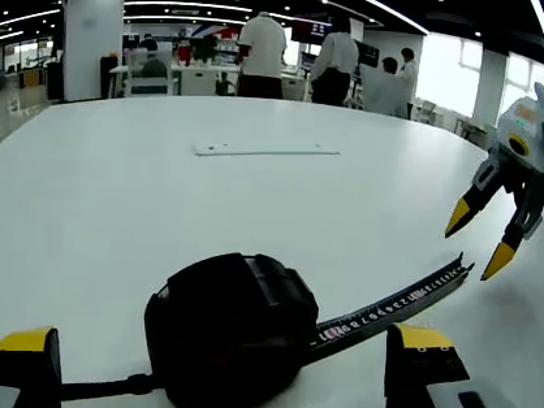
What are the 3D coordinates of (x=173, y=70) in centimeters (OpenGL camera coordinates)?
(-108.4, 152.4, -274.2)

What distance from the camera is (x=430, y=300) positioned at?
0.21 metres

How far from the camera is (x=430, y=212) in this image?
38.4cm

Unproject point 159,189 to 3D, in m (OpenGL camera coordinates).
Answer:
(-0.135, 0.018, -0.314)

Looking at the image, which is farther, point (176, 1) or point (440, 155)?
point (176, 1)

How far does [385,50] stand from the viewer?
567.9 centimetres

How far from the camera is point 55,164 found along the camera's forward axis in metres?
0.32

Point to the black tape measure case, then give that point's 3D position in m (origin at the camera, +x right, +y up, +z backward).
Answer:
(232, 328), at (-0.014, -0.047, -0.097)

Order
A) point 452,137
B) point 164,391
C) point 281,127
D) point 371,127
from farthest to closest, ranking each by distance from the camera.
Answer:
1. point 452,137
2. point 371,127
3. point 281,127
4. point 164,391

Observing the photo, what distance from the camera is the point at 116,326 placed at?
150 mm

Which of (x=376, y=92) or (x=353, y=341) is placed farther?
(x=376, y=92)

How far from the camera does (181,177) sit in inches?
13.75

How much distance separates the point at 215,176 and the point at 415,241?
0.28m

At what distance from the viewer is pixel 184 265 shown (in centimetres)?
21.6

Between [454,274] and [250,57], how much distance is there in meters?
3.10

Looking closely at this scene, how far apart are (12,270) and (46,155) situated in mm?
290

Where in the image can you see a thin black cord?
(102, 391)

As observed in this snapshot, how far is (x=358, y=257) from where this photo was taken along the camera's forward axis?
264mm

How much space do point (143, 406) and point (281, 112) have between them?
33.02 inches
